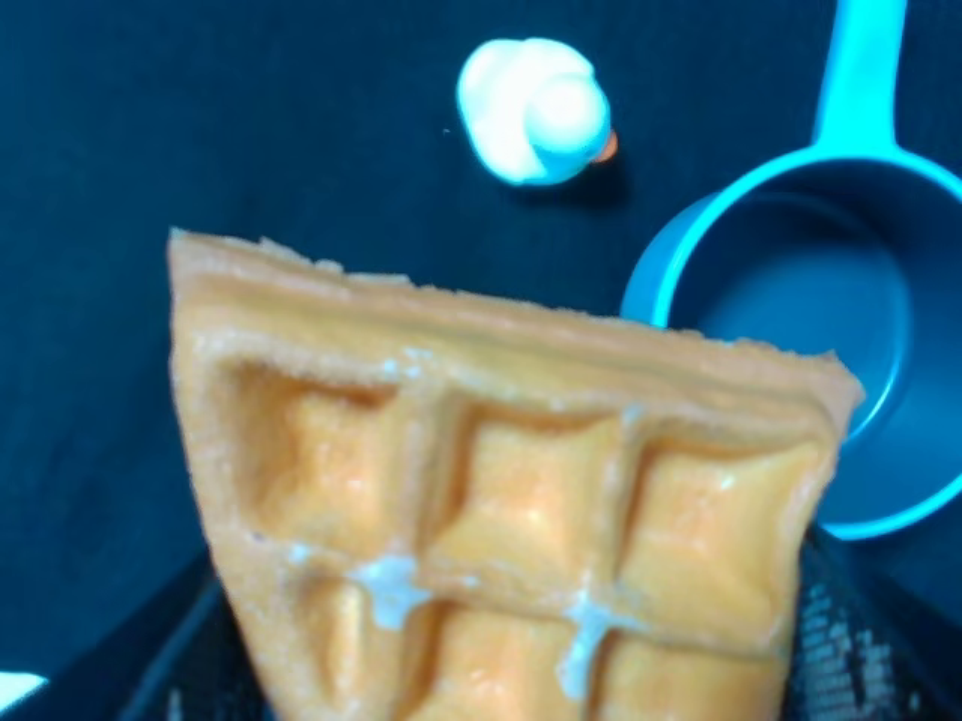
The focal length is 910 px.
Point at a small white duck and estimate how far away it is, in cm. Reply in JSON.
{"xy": [534, 110], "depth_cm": 28.1}
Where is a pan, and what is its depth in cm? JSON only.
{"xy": [812, 293], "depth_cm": 32.2}
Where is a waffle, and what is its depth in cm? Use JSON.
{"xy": [496, 497], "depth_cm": 10.0}
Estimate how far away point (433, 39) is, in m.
0.307
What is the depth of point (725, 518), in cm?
10.4
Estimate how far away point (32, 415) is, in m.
0.305
